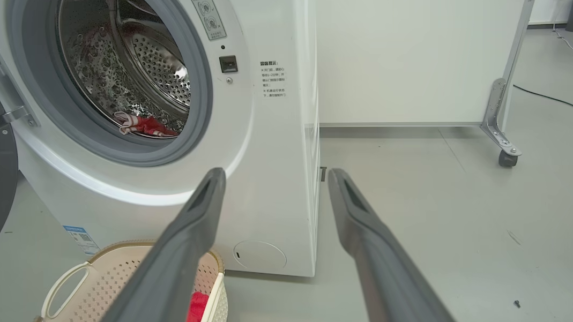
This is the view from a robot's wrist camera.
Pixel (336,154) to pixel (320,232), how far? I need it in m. The distance is about 0.353 m.
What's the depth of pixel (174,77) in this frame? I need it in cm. 69.4 cm or so.
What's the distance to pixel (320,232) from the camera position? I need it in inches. It's roughly 25.7 in from the lens.
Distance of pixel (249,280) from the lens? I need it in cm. Estimated at 55.4 cm.
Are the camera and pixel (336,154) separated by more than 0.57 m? Yes
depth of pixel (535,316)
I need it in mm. Pixel (535,316) sits about 473 mm away.
